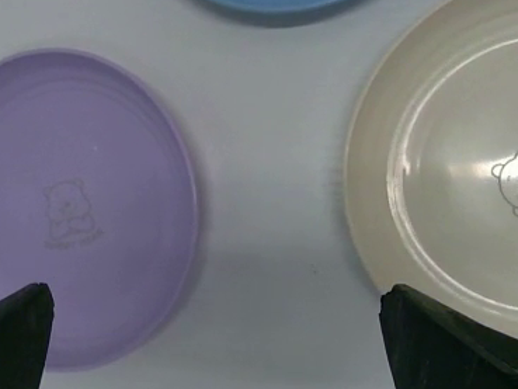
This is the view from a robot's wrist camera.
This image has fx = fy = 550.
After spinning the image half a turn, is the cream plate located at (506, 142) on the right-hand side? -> No
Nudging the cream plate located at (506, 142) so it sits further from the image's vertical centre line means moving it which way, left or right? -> Right
